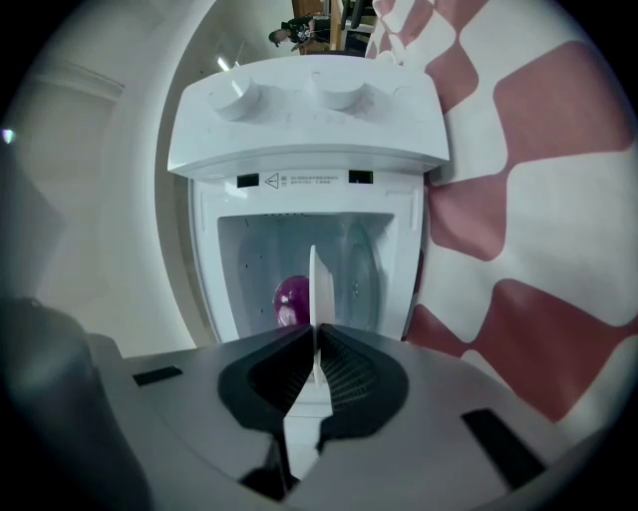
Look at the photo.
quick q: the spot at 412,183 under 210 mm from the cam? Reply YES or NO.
YES
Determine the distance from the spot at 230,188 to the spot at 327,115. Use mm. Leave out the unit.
105
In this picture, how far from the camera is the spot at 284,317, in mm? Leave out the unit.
114
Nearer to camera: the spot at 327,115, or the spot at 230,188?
spot at 327,115
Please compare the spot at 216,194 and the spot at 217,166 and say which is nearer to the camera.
spot at 217,166
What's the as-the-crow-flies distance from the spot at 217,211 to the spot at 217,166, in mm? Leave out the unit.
44
